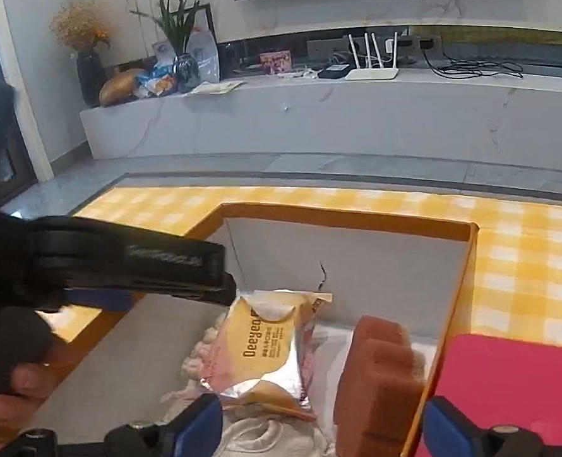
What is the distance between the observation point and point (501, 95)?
1.402 m

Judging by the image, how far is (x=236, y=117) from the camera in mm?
1931

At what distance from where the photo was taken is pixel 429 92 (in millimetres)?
1520

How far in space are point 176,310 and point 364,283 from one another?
136 mm

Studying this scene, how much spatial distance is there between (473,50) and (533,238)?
4.712 feet

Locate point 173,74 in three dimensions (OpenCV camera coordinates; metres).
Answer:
(-0.509, -0.730, 2.104)

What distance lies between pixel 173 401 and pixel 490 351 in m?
0.230

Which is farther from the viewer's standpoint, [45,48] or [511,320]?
[45,48]

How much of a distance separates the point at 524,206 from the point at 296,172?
1259 mm

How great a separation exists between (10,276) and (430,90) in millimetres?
1576

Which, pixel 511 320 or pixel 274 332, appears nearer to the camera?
pixel 274 332

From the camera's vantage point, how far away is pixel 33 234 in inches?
5.66

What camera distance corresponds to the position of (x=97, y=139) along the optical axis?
2384 mm

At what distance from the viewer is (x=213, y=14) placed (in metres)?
1.981

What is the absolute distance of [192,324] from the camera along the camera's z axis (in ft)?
1.113

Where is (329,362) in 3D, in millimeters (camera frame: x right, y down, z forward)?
(34, 93, 320)

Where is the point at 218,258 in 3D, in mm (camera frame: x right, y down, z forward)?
(-24, 11, 180)

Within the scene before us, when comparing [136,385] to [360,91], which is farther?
[360,91]

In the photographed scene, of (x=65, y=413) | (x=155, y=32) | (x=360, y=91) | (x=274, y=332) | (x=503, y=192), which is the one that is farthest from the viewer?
(x=155, y=32)

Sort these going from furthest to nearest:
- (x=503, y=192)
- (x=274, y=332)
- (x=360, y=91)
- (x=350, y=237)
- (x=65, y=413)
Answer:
(x=360, y=91)
(x=503, y=192)
(x=350, y=237)
(x=274, y=332)
(x=65, y=413)

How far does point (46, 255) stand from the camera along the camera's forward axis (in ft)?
0.470

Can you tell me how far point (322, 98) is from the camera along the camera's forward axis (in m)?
1.716

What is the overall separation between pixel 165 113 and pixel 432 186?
1259 mm
